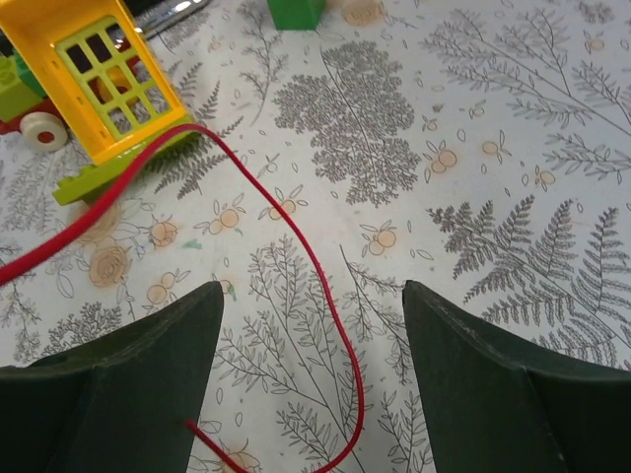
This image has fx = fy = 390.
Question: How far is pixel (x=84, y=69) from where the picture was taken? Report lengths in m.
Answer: Approximately 0.255m

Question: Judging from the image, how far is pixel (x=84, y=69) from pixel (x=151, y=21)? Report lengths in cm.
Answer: Approximately 9.9cm

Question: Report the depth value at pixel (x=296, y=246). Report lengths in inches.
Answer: Approximately 8.6in

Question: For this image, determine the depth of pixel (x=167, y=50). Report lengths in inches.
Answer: Approximately 12.3in

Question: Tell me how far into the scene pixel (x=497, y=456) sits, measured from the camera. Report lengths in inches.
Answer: Approximately 2.9in

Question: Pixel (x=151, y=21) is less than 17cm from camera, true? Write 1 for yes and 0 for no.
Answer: 0

